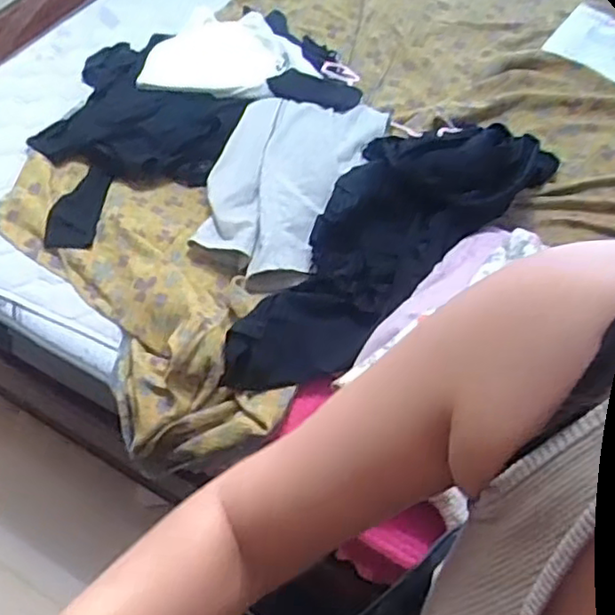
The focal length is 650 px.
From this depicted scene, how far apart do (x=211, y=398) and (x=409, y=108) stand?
865 mm

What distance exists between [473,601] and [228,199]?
96.4 cm

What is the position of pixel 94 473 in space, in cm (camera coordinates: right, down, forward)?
(-56.0, 43.6, 172.3)

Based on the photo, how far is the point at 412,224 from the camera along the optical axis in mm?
1166

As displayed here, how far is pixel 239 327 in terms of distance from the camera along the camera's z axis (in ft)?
3.248

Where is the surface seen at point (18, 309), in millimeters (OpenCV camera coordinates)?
(-493, 4, 1116)

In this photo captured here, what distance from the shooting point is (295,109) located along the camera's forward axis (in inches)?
52.59

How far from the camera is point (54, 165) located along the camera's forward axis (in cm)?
127.6

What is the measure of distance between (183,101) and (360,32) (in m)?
0.591

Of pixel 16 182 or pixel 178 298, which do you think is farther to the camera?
pixel 16 182

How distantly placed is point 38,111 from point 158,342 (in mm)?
679

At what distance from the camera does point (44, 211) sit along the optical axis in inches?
47.64

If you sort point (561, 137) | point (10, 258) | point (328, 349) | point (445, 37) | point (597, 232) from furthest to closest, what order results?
point (445, 37)
point (561, 137)
point (597, 232)
point (10, 258)
point (328, 349)

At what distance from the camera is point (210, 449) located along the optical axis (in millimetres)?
987

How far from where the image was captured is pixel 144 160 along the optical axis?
1.277 metres

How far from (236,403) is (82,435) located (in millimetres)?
460

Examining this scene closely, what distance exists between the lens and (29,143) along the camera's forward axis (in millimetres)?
1301

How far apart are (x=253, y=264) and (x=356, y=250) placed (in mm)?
180

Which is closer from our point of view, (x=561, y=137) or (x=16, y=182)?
(x=16, y=182)

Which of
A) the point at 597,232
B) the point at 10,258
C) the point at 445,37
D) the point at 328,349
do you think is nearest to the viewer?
the point at 328,349

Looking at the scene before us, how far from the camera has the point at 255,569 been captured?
0.407 metres

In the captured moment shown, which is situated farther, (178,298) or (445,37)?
(445,37)

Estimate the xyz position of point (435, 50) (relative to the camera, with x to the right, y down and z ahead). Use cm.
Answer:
(33.2, -67.1, 170.6)
